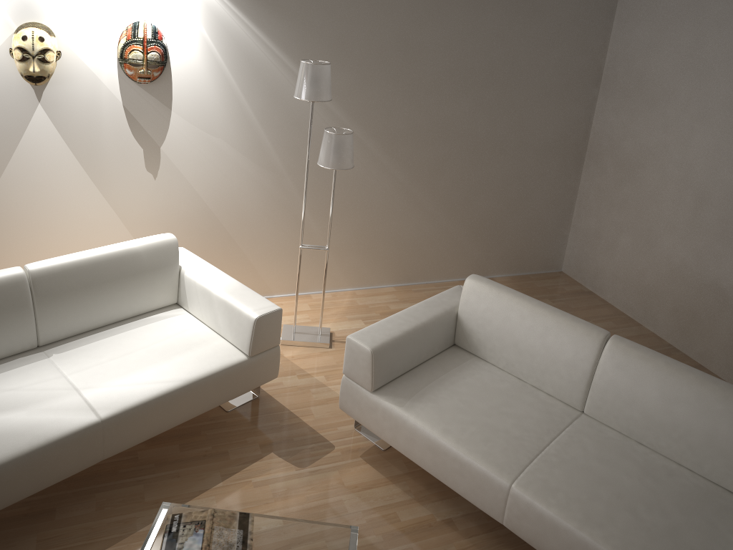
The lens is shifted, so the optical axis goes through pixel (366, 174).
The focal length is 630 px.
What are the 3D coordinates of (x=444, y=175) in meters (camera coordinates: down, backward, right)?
(0.00, -4.48, 0.56)

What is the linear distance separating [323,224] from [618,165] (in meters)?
2.22

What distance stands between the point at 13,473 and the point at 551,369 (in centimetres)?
216

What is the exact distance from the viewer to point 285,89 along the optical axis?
3.85m

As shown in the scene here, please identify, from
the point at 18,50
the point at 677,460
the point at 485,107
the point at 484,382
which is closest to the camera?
the point at 677,460

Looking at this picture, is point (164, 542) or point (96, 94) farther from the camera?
point (96, 94)

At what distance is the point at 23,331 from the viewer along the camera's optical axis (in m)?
2.71

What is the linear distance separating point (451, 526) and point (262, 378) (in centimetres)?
106

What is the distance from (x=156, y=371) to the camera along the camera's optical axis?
2695 millimetres

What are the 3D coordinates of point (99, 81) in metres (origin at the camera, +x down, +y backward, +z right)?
(-0.51, -3.45, -1.47)

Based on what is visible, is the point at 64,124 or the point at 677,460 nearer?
the point at 677,460

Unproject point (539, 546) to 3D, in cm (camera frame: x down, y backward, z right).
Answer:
(133, -224, 62)

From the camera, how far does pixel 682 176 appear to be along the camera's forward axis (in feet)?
13.5

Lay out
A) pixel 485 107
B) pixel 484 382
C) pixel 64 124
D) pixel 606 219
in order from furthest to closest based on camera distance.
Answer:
pixel 606 219
pixel 485 107
pixel 64 124
pixel 484 382

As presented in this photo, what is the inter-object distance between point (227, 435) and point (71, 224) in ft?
5.14

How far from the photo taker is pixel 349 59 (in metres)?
3.95

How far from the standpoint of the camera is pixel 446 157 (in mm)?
4443

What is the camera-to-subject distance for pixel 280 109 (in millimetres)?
3881

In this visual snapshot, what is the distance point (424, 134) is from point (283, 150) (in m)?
1.00

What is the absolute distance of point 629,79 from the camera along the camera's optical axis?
451 centimetres

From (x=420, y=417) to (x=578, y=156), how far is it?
9.63 feet

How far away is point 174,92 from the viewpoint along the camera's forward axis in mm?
3611
